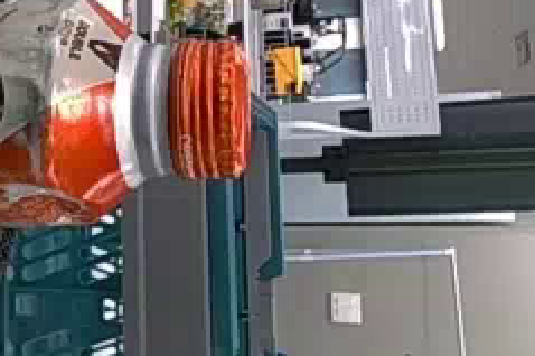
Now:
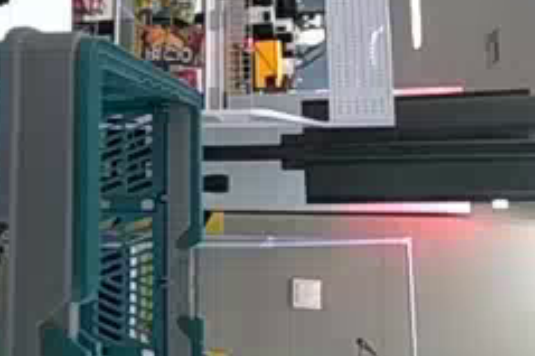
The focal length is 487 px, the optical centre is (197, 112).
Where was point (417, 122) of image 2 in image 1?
[464, 129]
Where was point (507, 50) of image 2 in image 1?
out of view
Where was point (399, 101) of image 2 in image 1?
[444, 109]
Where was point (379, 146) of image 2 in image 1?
[426, 156]
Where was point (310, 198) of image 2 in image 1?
[352, 210]
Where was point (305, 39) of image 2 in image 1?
[323, 44]
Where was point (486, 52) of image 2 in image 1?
[517, 53]
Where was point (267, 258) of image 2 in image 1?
[303, 273]
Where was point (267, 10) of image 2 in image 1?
[284, 16]
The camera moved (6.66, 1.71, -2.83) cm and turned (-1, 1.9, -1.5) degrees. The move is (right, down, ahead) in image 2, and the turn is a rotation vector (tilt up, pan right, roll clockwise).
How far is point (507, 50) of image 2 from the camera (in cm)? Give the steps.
Same point in image 1: out of view, so can't triangulate
Estimated depth ≈ 364.3 cm
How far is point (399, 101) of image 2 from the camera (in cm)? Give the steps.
Same point in image 1: (444, 109)
Lens distortion: small
Corrected for the turn = (444, 109) rotated by (1, -1.9, 1.5) degrees = (424, 107)
Parallax in x = 424 - 399 = 25 px
Pixels from centre = 424 - 197 = 227 px
Depth = (focal length × move right - pixels from centre × move ahead) / parallax = (487 × 6.66 - 227 × (-2.83)) / 25 = (3243.42 - (-642.41)) / 25 = 3885.83 / 25 = 155.4 cm
